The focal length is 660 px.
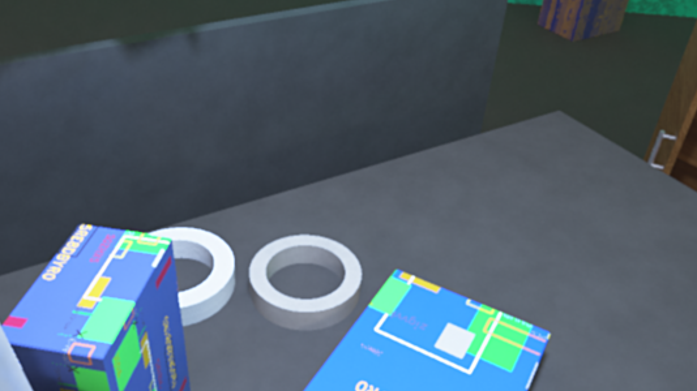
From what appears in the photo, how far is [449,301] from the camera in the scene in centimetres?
59.4

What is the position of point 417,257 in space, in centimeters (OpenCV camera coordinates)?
(7.1, 6.4, 69.0)

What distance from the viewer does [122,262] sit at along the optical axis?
0.406 meters

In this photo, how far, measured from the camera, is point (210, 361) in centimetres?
56.4

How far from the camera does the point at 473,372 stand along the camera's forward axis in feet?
1.746

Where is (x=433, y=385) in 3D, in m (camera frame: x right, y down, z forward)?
(0.067, 0.148, 0.519)

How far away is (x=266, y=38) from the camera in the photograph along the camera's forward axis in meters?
0.826

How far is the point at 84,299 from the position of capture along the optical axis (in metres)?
0.379

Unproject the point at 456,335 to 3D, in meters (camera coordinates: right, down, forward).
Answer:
(0.091, 0.118, 0.562)

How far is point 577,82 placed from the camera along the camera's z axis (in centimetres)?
263.4

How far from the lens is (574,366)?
0.585 m

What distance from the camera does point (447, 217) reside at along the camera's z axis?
0.748m
